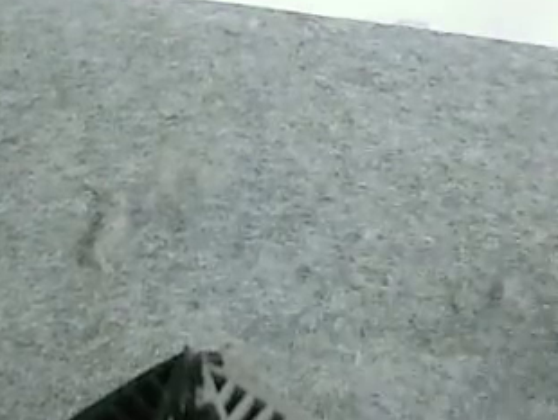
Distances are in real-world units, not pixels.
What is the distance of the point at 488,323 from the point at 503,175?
9.1 cm

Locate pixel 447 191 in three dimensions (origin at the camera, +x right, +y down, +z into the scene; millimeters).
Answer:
(69, -7, 338)

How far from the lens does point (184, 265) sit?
0.286 m

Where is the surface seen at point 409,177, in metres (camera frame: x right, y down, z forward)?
(0.054, -0.013, 0.343)

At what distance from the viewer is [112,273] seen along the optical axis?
0.280 metres

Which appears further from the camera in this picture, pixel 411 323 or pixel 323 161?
pixel 323 161

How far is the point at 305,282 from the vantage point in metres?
0.287

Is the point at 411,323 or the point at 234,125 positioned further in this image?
the point at 234,125

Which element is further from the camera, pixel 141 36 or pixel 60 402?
pixel 141 36

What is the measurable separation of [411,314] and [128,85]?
17.6cm

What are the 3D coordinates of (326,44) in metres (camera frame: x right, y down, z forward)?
(0.024, -0.085, 0.425)

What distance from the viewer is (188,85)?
0.380 m

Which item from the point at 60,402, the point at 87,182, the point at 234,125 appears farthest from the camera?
the point at 234,125

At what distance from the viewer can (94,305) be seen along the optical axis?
0.267 metres

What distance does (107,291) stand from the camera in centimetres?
27.2

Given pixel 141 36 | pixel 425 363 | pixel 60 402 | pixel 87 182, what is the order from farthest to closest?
pixel 141 36
pixel 87 182
pixel 425 363
pixel 60 402

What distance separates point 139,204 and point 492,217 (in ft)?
0.458

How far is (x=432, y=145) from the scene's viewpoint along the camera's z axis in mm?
364

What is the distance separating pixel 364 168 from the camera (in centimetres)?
34.5

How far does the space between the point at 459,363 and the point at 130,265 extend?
0.117 meters

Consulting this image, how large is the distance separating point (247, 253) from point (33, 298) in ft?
0.253

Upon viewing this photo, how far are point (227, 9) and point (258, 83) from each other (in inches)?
2.97

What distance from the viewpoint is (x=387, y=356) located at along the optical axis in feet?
0.866
